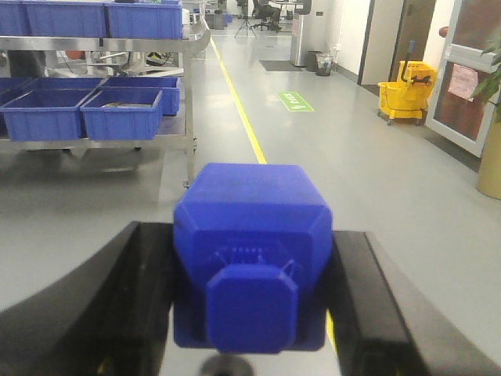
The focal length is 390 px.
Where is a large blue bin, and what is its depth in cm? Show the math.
Pixel: (253, 223)
Edge pixels: (179, 257), (327, 260)
Size in pixels = √((327 − 179)² + (260 − 257)²) = 148 px
Physical size ≈ 3.6 cm
Depth = focal length × physical size ÷ size in pixels = 390 × 3.6 ÷ 148 = 9.5 cm
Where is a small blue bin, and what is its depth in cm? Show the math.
Pixel: (133, 19)
Edge pixels: (109, 20), (181, 20)
Size in pixels = 181 − 109 = 72 px
Physical size ≈ 29.5 cm
Depth = focal length × physical size ÷ size in pixels = 390 × 29.5 ÷ 72 = 159.8 cm
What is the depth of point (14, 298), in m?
1.444
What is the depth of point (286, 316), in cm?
8.4
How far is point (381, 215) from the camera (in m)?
2.140
